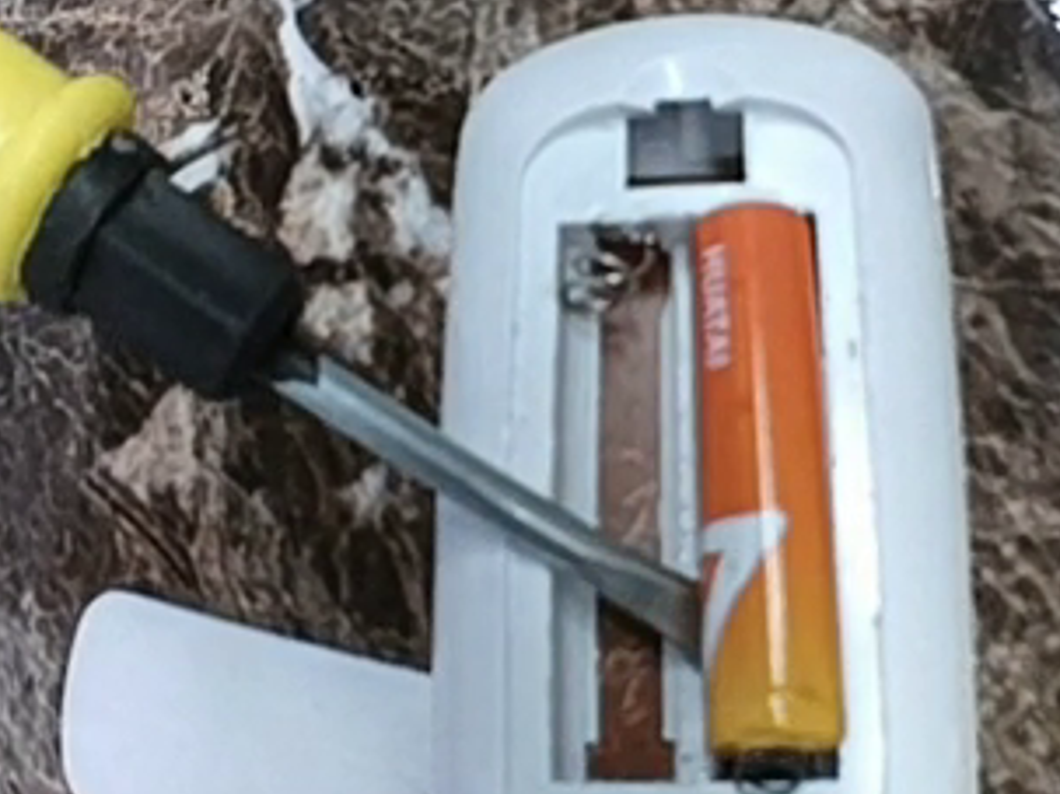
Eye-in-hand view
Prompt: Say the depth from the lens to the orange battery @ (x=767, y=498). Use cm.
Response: Roughly 8.5 cm

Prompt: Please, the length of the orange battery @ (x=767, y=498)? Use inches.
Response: Roughly 1.7 in

